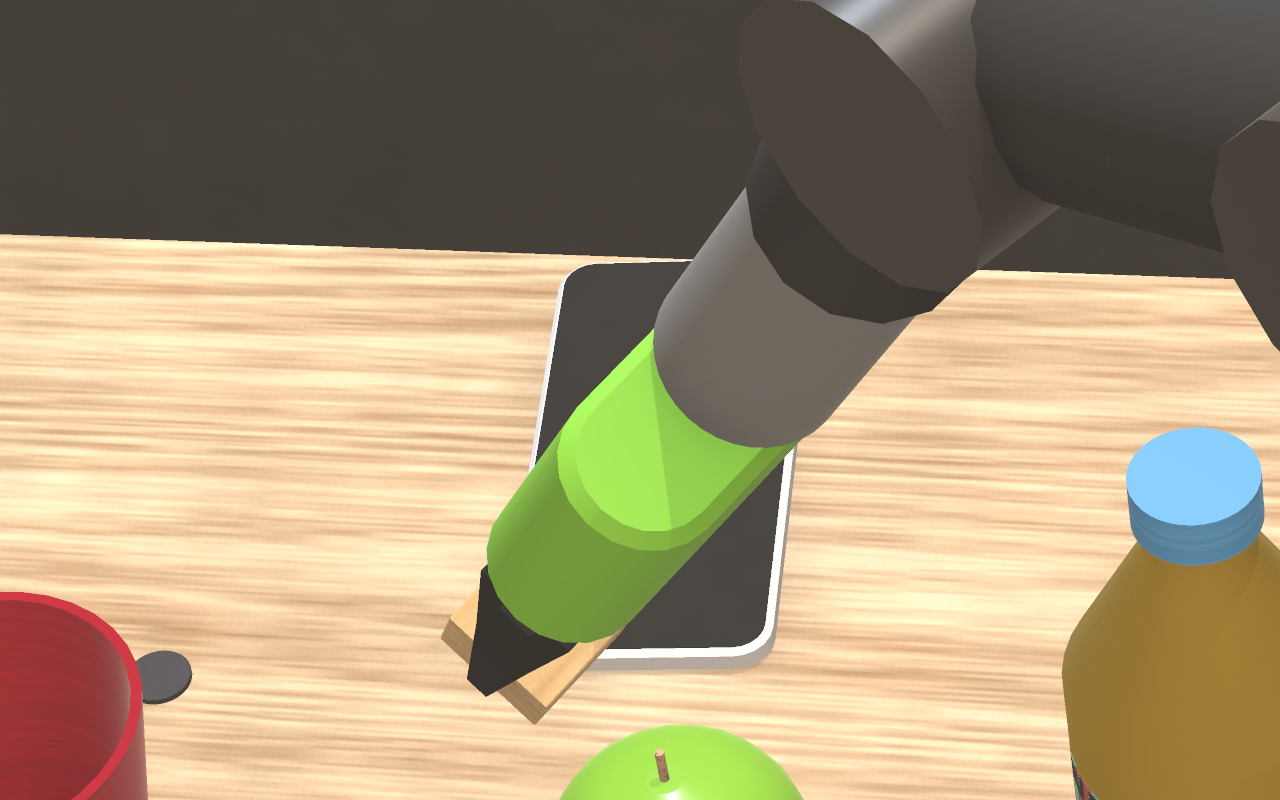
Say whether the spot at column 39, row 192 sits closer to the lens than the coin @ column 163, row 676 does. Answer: no
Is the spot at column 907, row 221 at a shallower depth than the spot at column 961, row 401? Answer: yes
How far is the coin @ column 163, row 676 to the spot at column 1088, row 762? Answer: approx. 0.34 metres
